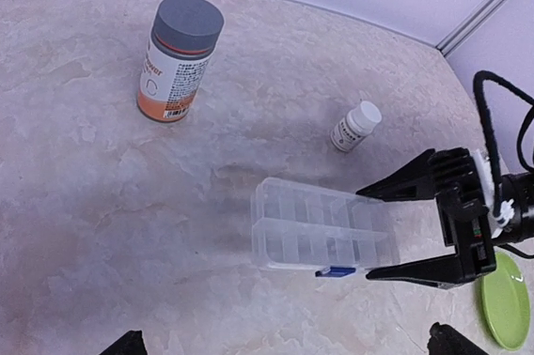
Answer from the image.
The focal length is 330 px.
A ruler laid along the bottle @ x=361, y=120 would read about 65 millimetres.
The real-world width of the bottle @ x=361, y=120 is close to 31 millimetres.
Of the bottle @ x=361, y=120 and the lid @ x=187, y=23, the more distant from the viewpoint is the bottle.
